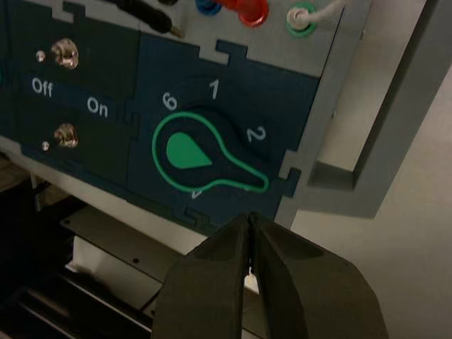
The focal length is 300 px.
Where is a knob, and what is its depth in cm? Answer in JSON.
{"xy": [198, 157], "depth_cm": 15.2}
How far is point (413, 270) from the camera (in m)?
0.244
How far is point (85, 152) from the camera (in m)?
0.208
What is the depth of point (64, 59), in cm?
18.3
